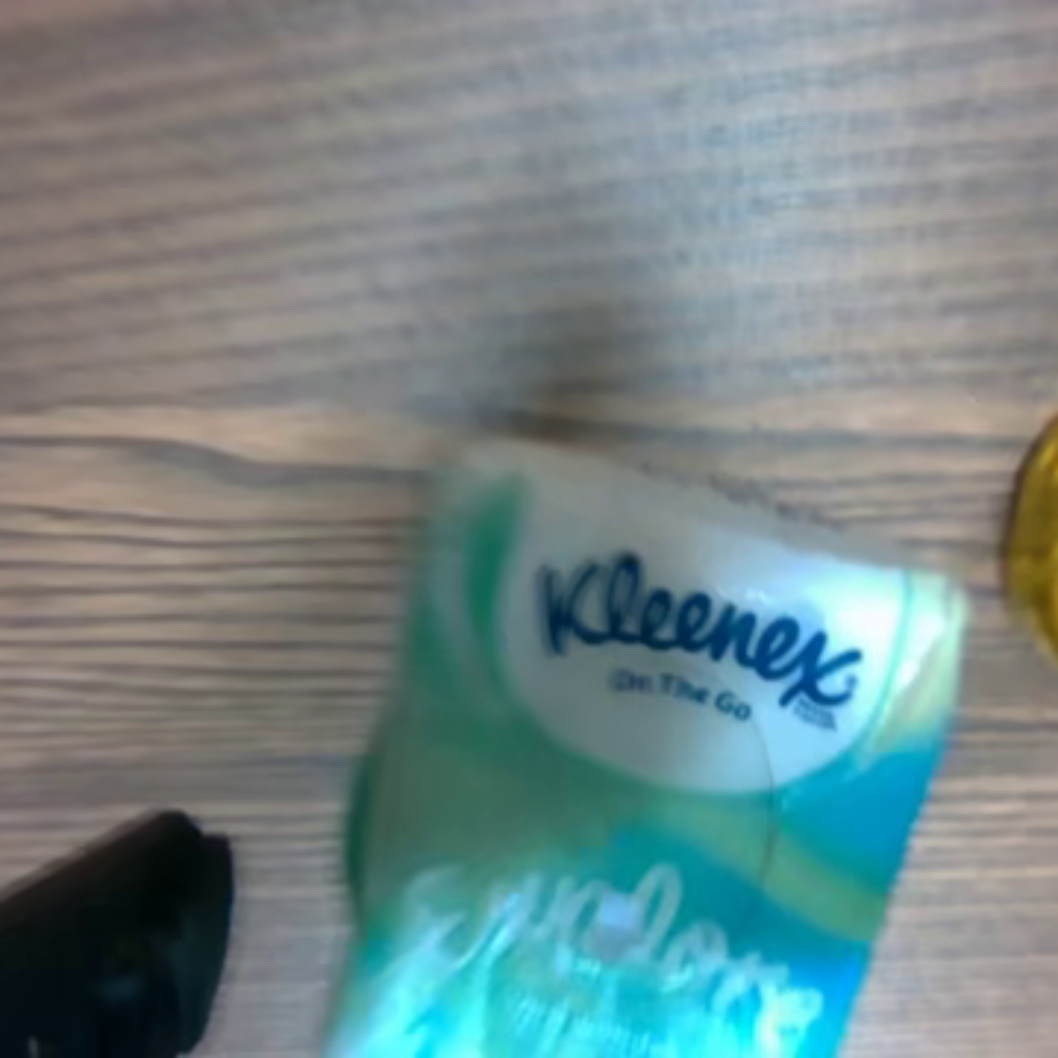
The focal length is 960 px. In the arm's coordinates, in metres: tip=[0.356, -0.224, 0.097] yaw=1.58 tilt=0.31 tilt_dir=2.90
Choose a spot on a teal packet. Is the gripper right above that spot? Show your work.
Teal packet: pixel (659, 747)
Going straight down, the gripper lands at: (642, 868)
Gap right in the image ≈ 0.000 m
Gap up in the image ≈ 0.016 m
Image right, in the arm's axes = (cos(yaw), sin(yaw)) = (cos(1.58), sin(1.58)) = (-0.009, 1.000)
Image up, in the arm's axes = (-sin(yaw), cos(yaw)) = (-1.000, -0.009)
Move = gap right · image right + gap up · image up = 0.000 · (-0.009, 1.000) + 0.016 · (-1.000, -0.009) = (-0.016, 0.000) m
Target = tip + move = (0.356, -0.224) + (-0.016, 0.000) = (0.340, -0.224) m
Distance to move = √((-0.016)² + 0.000²) = 0.016 m
Lined up (within 0.02 m)? 0.016 < 0.02, so yes
